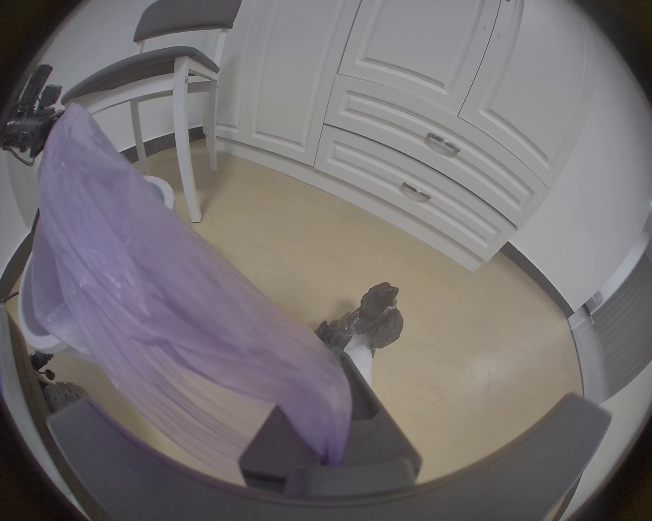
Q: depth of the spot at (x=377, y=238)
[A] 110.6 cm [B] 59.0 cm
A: B
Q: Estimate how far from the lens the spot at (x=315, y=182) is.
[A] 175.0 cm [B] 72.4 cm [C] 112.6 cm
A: B
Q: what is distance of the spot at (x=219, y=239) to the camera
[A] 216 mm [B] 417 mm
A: B
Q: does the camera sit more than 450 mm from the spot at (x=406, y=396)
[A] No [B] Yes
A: A
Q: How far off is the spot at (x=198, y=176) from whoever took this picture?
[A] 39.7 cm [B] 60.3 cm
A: B
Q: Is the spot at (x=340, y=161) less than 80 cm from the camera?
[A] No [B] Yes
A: B
